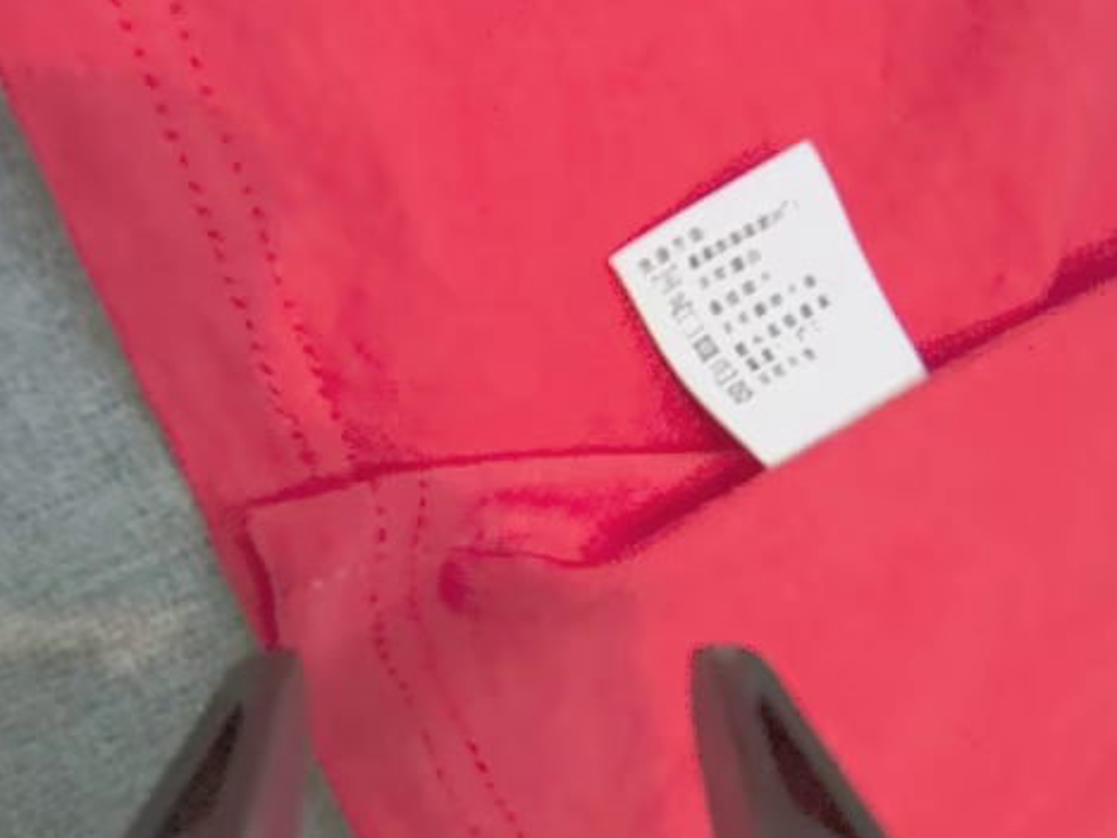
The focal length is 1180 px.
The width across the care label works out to 2.6 cm.
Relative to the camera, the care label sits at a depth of 13.2 cm.
